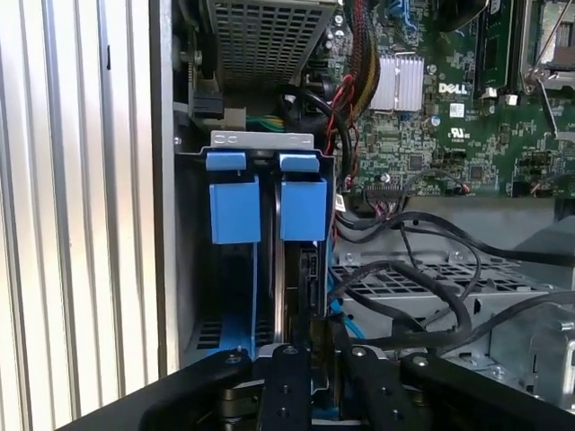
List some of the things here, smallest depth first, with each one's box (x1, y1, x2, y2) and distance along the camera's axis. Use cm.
1. silver heat sink: [206, 0, 337, 89]; 18.4 cm
2. red wire: [323, 74, 354, 155]; 20.0 cm
3. black cable: [279, 84, 353, 181]; 21.6 cm
4. black cable: [343, 0, 380, 115]; 21.6 cm
5. black cable: [346, 287, 425, 332]; 21.6 cm
6. black cable: [441, 292, 575, 355]; 22.5 cm
7. black cable: [404, 226, 482, 328]; 23.8 cm
8. black cable: [339, 212, 575, 268]; 25.4 cm
9. silver heat sink: [370, 56, 424, 111]; 28.8 cm
10. black cable: [394, 168, 468, 213]; 29.9 cm
11. black cable: [336, 212, 384, 231]; 29.9 cm
12. green motherboard: [328, 0, 575, 198]; 31.5 cm

